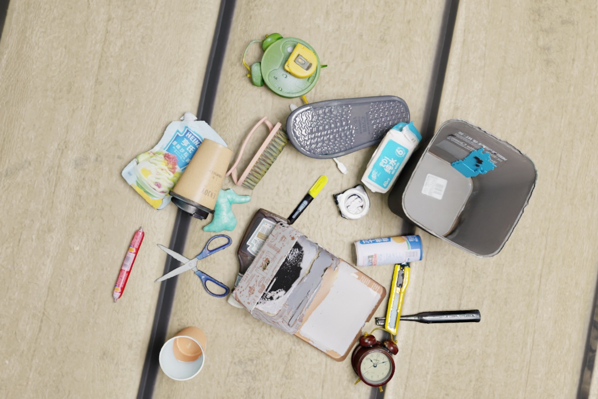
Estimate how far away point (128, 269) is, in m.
0.992
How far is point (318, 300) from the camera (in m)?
0.944
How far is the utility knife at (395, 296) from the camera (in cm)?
103.7
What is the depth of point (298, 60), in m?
0.965
